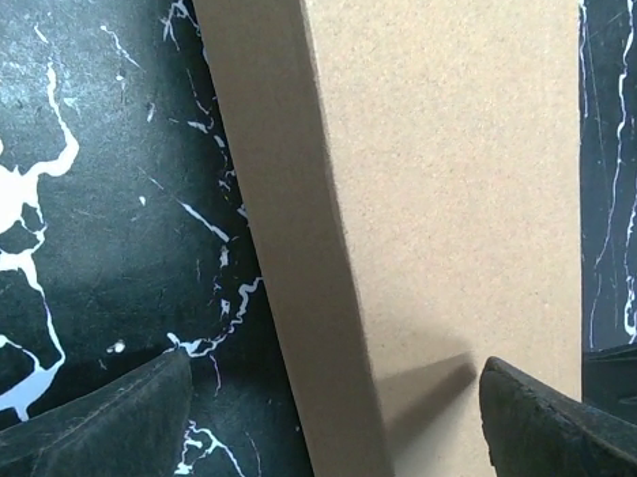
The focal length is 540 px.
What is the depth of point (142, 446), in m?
0.115
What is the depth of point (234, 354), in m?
0.164
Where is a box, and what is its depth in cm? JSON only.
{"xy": [400, 106], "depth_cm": 11.6}
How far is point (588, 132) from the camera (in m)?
0.258
